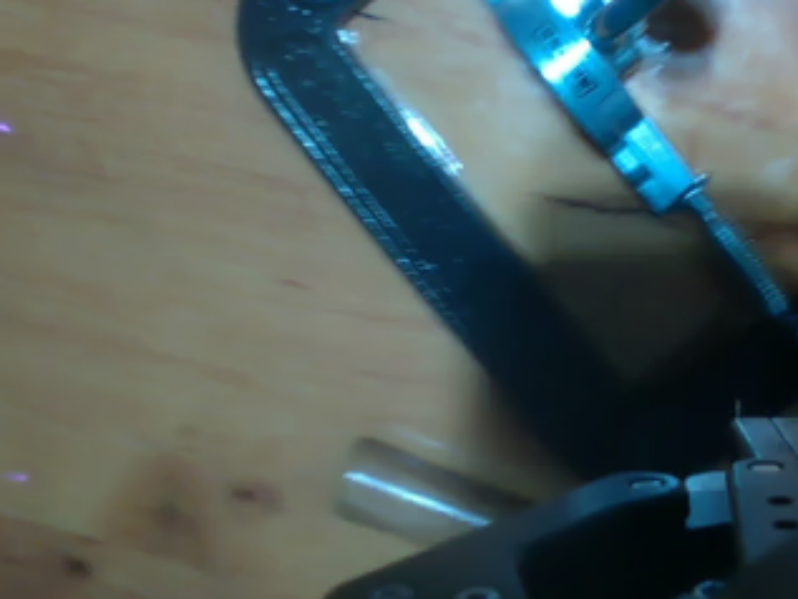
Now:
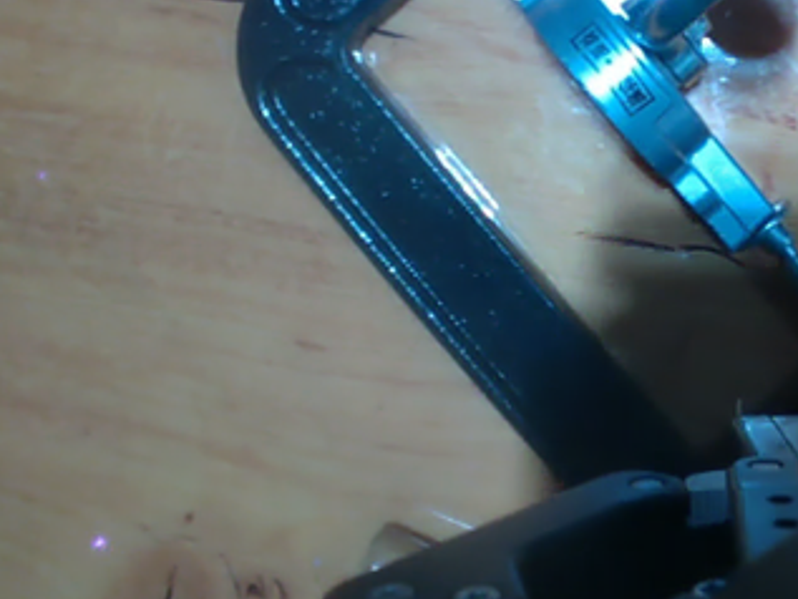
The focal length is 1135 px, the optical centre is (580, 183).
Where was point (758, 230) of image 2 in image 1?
[683, 196]
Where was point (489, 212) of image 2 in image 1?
[453, 174]
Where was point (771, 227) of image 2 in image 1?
[694, 195]
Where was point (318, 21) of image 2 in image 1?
[309, 3]
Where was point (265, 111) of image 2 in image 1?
[260, 79]
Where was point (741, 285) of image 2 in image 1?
[665, 241]
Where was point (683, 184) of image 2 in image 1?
[620, 157]
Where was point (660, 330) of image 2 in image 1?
[597, 280]
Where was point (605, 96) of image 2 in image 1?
[557, 81]
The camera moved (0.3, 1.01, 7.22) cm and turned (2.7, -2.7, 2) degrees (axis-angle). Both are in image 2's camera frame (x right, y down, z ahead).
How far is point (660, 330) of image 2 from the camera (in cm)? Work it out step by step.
Same point in image 1: (597, 280)
Lens distortion: small
Corrected for the turn = (597, 280) rotated by (-2.7, 2.7, -2) degrees = (655, 333)
Shift in x = 655 − 660 = -5 px, too small to triangulate
Depth ≈ 44.0 cm
